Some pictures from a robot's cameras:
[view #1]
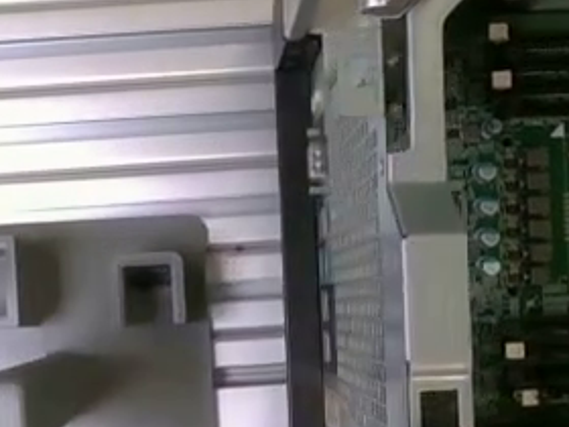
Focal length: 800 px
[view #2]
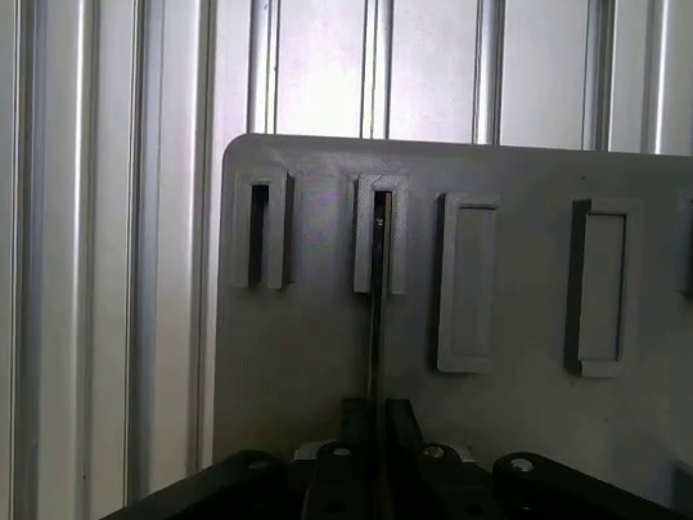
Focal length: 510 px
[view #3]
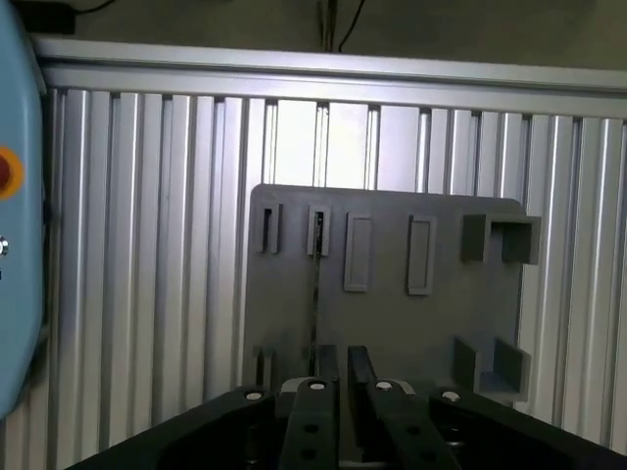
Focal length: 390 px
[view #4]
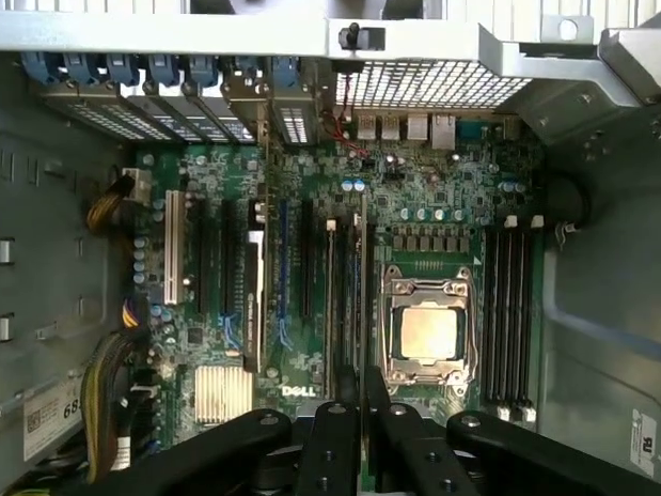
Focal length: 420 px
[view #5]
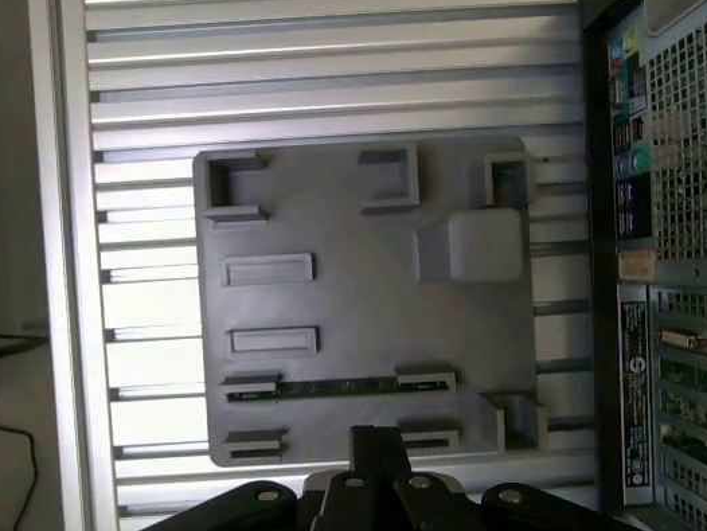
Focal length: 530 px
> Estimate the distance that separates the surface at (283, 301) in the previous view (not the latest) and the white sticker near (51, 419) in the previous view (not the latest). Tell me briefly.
About 16.4 centimeters, straight-line.
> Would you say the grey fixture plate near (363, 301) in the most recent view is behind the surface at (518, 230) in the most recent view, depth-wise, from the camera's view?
yep
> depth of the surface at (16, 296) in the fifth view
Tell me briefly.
The depth is 118.0 centimeters.
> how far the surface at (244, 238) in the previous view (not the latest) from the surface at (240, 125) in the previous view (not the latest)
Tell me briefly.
Roughly 9.0 centimeters.
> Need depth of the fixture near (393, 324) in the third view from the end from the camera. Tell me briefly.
Around 29.2 centimeters.
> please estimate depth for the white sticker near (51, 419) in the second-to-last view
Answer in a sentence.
The white sticker near (51, 419) in the second-to-last view sits about 24.4 centimeters away.
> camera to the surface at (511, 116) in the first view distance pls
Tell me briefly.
Depth: 37.3 centimeters.
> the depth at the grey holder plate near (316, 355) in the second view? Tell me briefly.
Roughly 17.2 centimeters.
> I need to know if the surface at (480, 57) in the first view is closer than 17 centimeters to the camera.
nope
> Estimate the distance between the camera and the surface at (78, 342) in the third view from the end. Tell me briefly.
It's roughly 29.6 centimeters from the lens.
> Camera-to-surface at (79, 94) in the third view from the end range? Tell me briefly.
Looks like 29.2 centimeters.
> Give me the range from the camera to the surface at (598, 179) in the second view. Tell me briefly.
It's 17.3 centimeters away.
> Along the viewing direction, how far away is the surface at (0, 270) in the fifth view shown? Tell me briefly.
Looks like 117.8 centimeters.
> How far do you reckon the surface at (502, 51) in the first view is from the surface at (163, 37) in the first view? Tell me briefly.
Approximately 15.3 centimeters.
